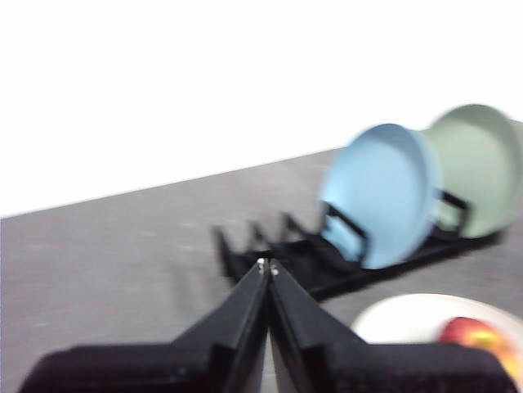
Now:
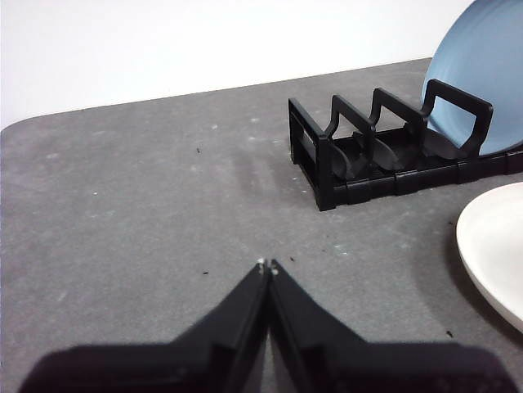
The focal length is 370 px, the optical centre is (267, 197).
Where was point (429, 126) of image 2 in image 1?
[328, 236]
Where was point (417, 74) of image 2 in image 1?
[322, 167]
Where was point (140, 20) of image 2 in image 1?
[72, 135]
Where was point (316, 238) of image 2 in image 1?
hidden
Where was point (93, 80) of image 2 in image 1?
[24, 189]
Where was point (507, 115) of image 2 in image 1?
[381, 233]
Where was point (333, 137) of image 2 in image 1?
[254, 243]
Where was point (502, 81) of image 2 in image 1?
[376, 205]
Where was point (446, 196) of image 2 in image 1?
[342, 305]
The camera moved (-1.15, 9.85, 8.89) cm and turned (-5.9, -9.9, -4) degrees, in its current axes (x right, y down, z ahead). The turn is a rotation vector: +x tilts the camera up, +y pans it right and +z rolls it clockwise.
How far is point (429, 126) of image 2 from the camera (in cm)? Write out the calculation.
Same point in image 1: (328, 236)
Lens distortion: small
With the camera's turn undone = (328, 236) rotated by (5.9, 9.9, 4) degrees = (394, 205)
Shift in y = 205 − 126 = 79 px
Pixels from centre = 205 − 197 = 8 px
Depth = (focal length × move down − pixels from centre × move ahead) / shift = (370 × 9.85 − 8 × 8.89) / 79 = (3644.5 − 71.12) / 79 = 3573.38 / 79 = 45.2 cm
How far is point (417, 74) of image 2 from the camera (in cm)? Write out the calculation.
Same point in image 1: (322, 167)
Lens distortion: small
With the camera's turn undone = (322, 167) rotated by (5.9, 9.9, 4) degrees = (395, 132)
Shift in y = 132 − 74 = 58 px
Pixels from centre = 132 − 197 = -65 px
Depth = (focal length × move down − pixels from centre × move ahead) / shift = (370 × 9.85 − (-65) × 8.89) / 58 = (3644.5 − (-577.85)) / 58 = 4222.35 / 58 = 72.8 cm
